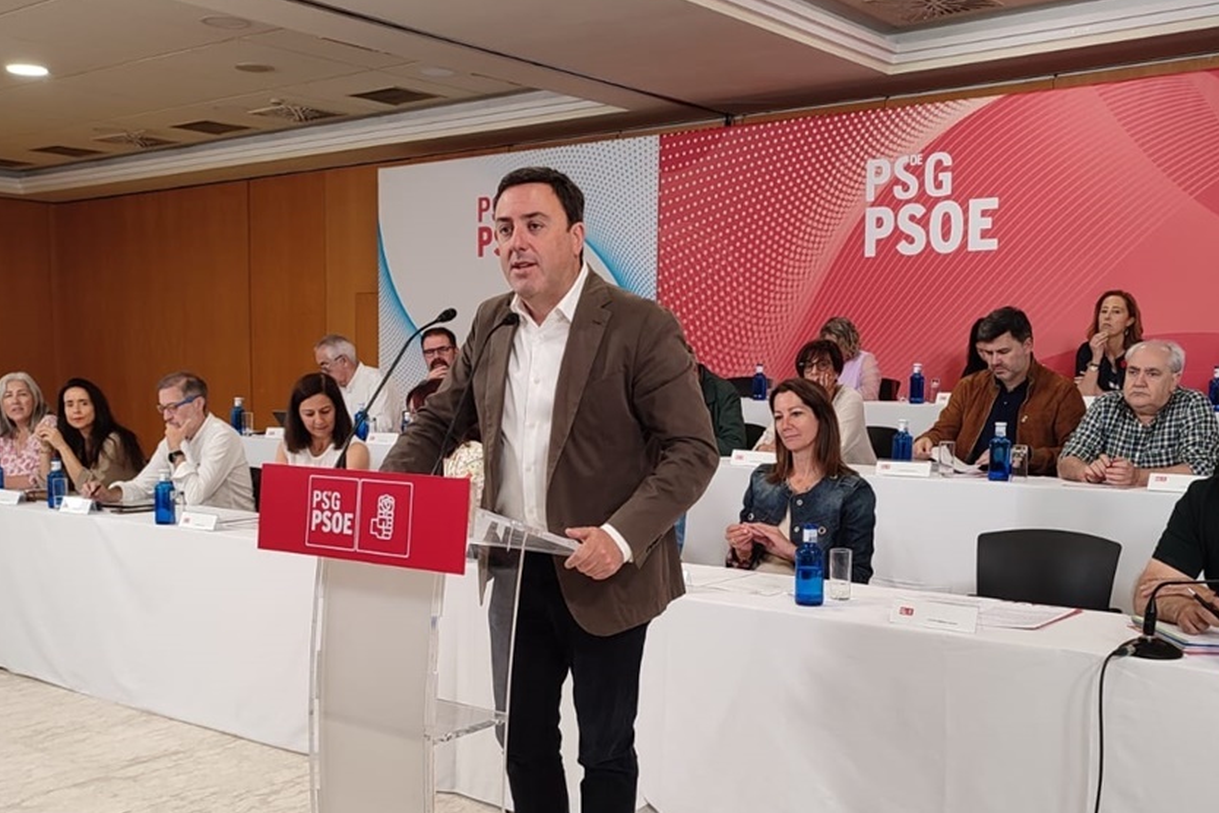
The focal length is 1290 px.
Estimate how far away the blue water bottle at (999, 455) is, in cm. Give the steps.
Opposite edges: (1002, 421), (999, 481)
Actual size ≈ 21.6 cm
Apparent size = sqrt((1002 - 999)^2 + (481 - 421)^2) = 60 px
Depth = focal length * actual size / apparent size = 1290 * 21.6 / 60 = 464.4 cm
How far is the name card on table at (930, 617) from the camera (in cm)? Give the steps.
Opposite edges: (891, 610), (978, 619)
Actual size ≈ 18.3 cm
Apparent size = sqrt((978 - 891)^2 + (619 - 610)^2) = 87 px
Depth = focal length * actual size / apparent size = 1290 * 18.3 / 87 = 271.3 cm
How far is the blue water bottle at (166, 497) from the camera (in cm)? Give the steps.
Opposite edges: (165, 476), (165, 525)
Actual size ≈ 16.3 cm
Apparent size = 525 - 476 = 49 px
Depth = focal length * actual size / apparent size = 1290 * 16.3 / 49 = 429.1 cm
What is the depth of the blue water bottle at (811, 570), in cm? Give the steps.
Opposite edges: (812, 525), (808, 606)
Actual size ≈ 18.3 cm
Apparent size = sqrt((812 - 808)^2 + (606 - 525)^2) = 81 px
Depth = focal length * actual size / apparent size = 1290 * 18.3 / 81 = 291.4 cm
